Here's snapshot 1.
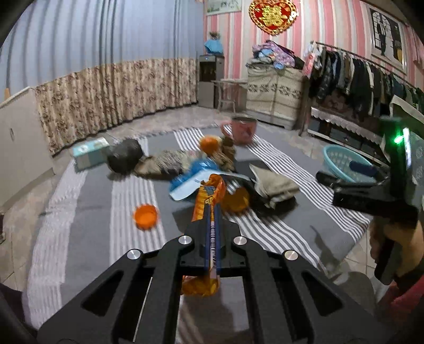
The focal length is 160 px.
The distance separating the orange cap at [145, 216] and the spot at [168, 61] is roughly 280.9cm.
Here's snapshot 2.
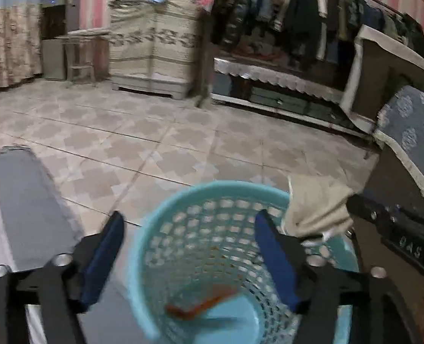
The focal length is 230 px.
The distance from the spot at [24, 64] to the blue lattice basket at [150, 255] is 289.1cm.
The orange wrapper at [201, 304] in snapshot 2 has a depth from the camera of 36.3cm.
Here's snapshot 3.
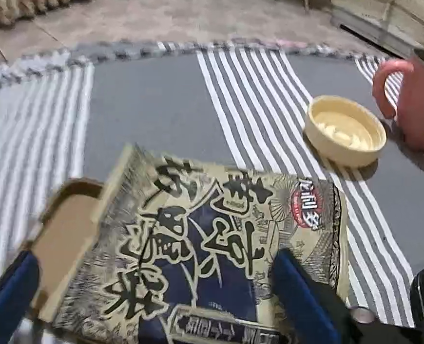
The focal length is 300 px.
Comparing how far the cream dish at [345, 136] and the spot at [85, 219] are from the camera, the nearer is the spot at [85, 219].
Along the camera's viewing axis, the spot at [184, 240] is 11.8cm out.
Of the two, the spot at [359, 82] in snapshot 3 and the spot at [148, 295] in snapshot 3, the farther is the spot at [359, 82] in snapshot 3.
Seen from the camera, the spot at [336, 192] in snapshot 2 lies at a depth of 19.8cm.
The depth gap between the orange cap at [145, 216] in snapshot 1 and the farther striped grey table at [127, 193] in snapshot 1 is 4.9cm.
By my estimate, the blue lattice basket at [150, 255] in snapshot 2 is 21.0cm from the camera.
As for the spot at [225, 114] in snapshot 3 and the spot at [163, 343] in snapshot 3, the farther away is the spot at [225, 114] in snapshot 3.
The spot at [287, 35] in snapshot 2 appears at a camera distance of 147.7cm.
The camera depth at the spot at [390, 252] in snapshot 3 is 14.8cm.
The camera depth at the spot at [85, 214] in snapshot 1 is 22.5cm.
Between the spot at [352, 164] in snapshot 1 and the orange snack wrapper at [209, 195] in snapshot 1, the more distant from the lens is the spot at [352, 164] in snapshot 1.
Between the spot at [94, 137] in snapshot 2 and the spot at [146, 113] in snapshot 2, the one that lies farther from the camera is the spot at [146, 113] in snapshot 2.
